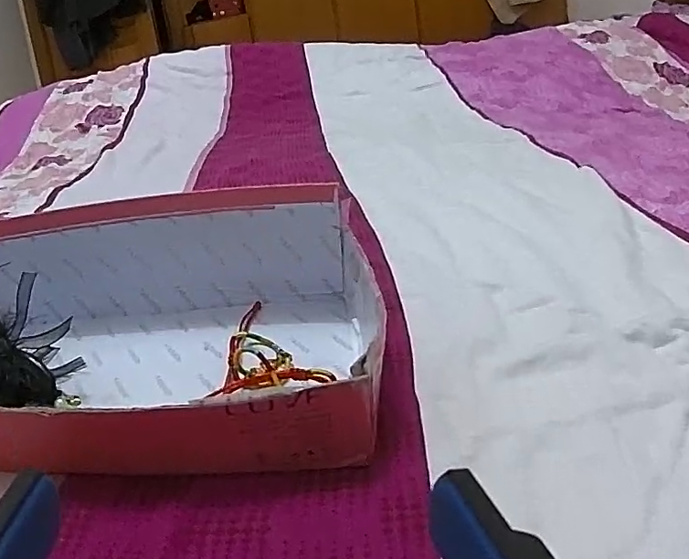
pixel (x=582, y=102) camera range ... 99.8 centimeters
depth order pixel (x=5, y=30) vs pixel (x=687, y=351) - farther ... Pixel (x=5, y=30)
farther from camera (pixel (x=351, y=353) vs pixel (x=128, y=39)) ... Pixel (x=128, y=39)
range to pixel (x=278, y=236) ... 36.0 centimeters
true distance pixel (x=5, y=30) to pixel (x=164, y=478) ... 321.7 centimeters
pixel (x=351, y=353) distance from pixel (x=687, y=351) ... 20.9 centimeters
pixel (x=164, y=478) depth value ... 23.8 centimeters
